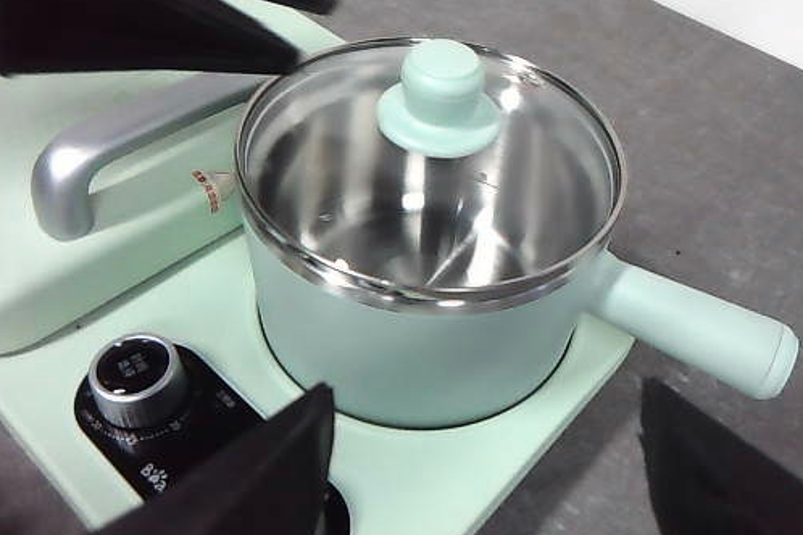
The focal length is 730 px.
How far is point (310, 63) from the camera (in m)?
0.32
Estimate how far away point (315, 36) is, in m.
0.44
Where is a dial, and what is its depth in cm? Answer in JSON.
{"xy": [139, 382], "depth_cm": 28.3}
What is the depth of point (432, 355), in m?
0.27
